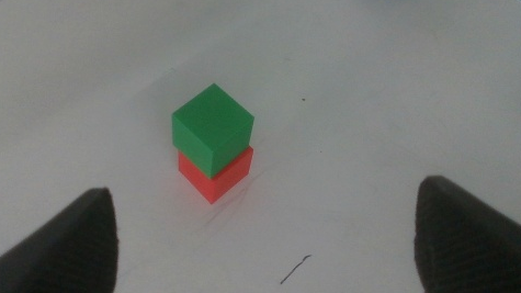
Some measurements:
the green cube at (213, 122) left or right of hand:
Left
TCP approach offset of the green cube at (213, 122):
27 cm
